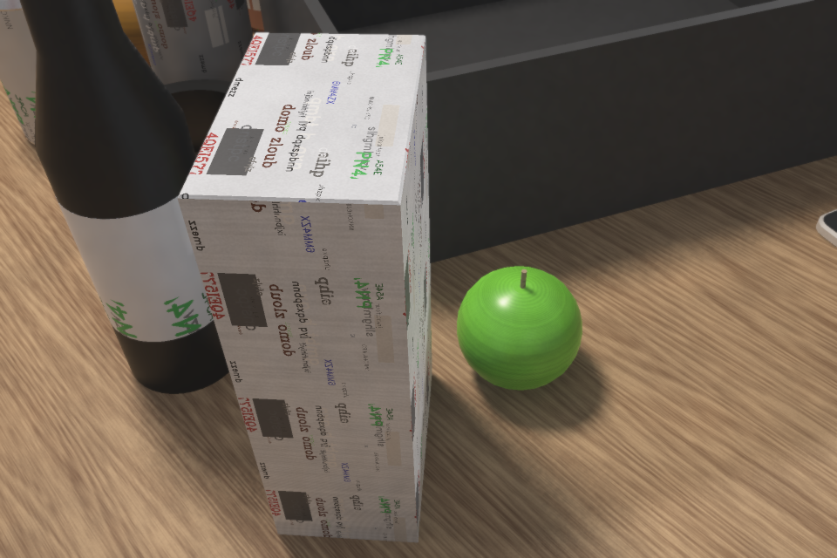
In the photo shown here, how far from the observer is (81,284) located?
18.13 inches

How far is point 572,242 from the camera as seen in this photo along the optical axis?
476 mm

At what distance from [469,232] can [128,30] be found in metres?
0.32

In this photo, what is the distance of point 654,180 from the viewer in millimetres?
486

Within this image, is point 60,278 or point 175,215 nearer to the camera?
point 175,215

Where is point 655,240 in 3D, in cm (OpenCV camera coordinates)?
(14.2, -2.3, 47.6)

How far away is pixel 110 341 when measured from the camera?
0.43 meters

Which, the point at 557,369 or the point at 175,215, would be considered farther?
the point at 557,369

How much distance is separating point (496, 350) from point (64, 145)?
7.86 inches

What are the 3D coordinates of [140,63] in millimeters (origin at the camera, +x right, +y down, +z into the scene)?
(-107, -83, 307)

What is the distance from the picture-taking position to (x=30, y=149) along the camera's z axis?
1.839ft

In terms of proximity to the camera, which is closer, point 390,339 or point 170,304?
point 390,339

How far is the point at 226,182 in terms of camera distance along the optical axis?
219 millimetres

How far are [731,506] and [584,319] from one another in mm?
123

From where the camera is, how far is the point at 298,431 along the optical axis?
0.946 ft

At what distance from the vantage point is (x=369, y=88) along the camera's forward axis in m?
0.25

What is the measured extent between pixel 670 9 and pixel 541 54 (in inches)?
13.64
